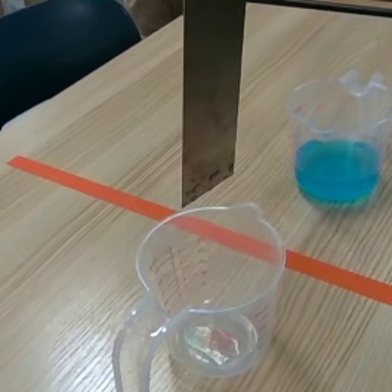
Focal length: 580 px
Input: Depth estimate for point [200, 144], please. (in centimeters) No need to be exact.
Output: Roughly 29 cm.
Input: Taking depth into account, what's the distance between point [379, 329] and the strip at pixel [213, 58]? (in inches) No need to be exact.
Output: 10 in
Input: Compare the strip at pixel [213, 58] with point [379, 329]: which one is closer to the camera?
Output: The strip at pixel [213, 58] sits closer.
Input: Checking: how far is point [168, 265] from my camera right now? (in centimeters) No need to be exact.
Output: Approximately 41 cm.
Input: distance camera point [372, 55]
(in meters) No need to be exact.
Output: 0.78 m or so.
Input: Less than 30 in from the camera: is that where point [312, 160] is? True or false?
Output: True
